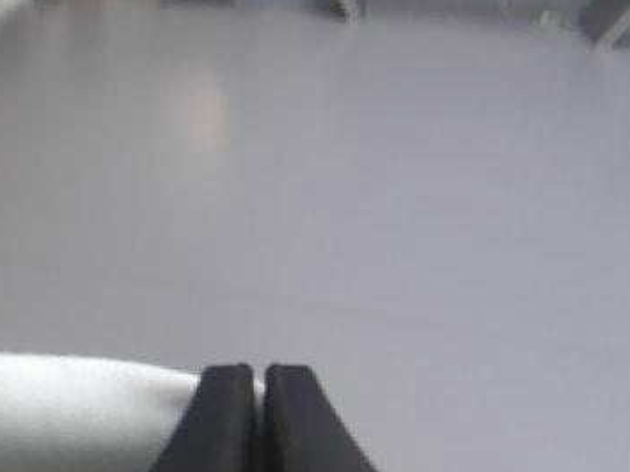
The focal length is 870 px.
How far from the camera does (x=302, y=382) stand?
0.368 feet

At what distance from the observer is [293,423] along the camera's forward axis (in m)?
0.100

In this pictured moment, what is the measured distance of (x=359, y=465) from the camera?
94mm

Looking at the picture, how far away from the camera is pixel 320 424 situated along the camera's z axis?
100 millimetres

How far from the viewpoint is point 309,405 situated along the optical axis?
0.346 ft
